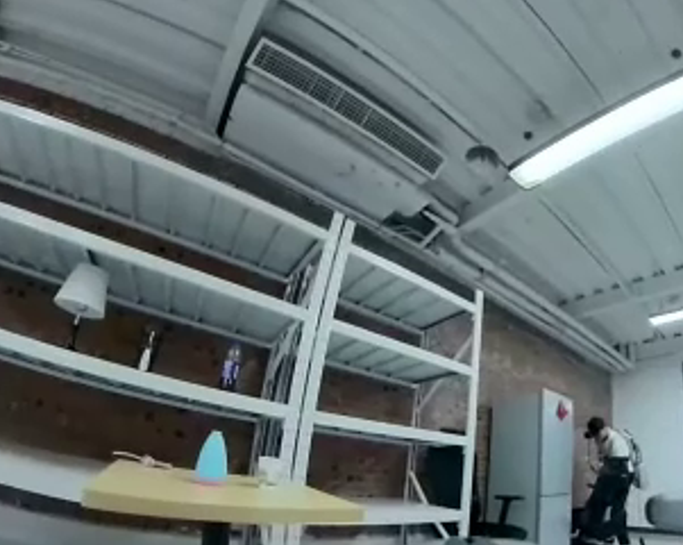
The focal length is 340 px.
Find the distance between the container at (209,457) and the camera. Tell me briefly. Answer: Close to 0.8 metres.
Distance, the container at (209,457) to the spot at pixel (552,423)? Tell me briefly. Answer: Close to 2.4 metres.
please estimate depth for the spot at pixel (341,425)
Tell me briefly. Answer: Approximately 1.4 metres.
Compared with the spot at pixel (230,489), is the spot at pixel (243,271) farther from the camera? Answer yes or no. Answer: Yes.
